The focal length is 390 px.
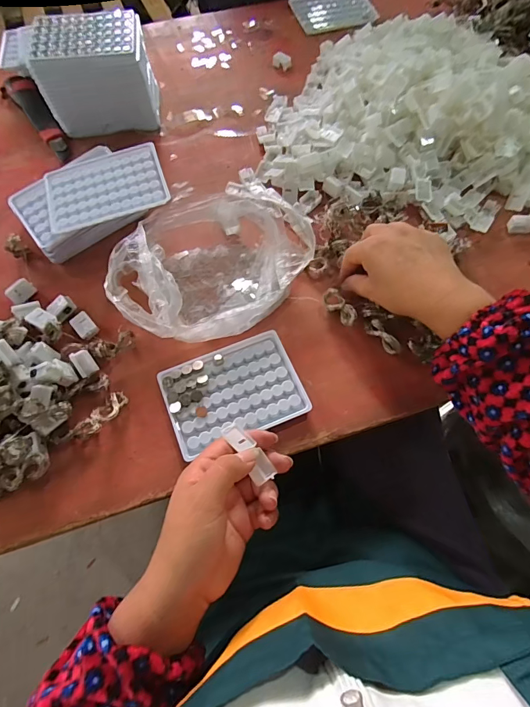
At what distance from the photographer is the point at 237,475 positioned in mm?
293

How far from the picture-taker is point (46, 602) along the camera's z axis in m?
0.783

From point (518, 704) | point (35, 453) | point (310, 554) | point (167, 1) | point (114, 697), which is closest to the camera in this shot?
point (518, 704)

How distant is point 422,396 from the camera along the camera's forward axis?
389mm

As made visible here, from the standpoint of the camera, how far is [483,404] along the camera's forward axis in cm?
31.2

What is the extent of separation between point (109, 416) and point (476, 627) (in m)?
0.315

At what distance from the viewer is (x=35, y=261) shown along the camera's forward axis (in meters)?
0.460

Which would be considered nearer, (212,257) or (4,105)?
(212,257)

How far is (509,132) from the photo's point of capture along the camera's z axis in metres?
0.483

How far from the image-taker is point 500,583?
40.5 centimetres

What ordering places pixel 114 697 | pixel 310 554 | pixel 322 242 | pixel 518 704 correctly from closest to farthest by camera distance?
pixel 518 704 → pixel 114 697 → pixel 310 554 → pixel 322 242

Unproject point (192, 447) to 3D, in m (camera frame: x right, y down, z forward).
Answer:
(-0.068, 0.088, 0.368)

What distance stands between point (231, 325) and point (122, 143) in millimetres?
332

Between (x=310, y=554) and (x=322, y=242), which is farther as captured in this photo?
(x=322, y=242)

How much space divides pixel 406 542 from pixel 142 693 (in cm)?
26.4

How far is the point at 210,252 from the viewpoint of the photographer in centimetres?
46.8

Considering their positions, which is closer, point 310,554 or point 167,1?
point 310,554

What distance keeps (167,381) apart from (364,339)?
210mm

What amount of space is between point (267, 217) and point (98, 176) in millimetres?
197

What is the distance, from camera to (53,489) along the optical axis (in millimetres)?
362

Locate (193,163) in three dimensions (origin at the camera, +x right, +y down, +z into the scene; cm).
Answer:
(-9.7, -25.7, 53.3)

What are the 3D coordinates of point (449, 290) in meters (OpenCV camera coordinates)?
(0.151, -0.051, 0.325)

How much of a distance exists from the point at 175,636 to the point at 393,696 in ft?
0.464
